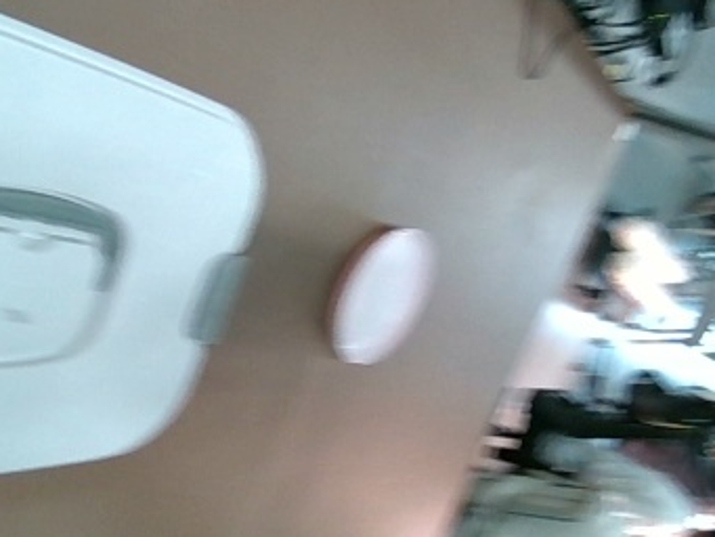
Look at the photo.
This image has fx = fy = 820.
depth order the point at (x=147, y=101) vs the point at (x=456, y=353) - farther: The point at (x=456, y=353)
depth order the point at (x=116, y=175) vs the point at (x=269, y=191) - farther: The point at (x=269, y=191)
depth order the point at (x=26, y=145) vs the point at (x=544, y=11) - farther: The point at (x=544, y=11)
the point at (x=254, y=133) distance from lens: 29.3 in
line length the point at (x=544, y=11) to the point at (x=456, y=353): 21.8 in
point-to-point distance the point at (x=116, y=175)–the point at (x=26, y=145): 2.3 in
